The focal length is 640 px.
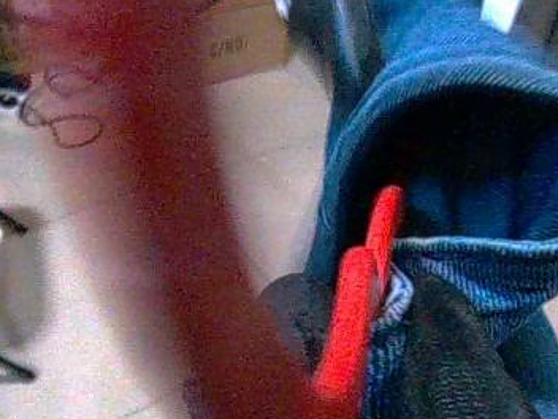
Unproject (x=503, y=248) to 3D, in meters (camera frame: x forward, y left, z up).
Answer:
(0.082, -0.029, -0.005)

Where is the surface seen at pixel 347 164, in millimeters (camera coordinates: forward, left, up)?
(94, -10, 7)

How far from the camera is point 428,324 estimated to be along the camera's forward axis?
7.2cm

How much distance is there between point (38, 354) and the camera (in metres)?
1.079

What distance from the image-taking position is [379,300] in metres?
0.078

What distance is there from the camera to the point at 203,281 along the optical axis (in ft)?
0.197

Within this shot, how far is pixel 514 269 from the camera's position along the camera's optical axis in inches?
3.26

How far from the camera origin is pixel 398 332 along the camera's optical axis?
7.6cm

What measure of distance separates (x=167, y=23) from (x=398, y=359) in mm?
45

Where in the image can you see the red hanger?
(354, 305)

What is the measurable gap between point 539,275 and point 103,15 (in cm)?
6.2

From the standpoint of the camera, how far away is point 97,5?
0.057m

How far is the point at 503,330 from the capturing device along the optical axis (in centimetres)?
8.8
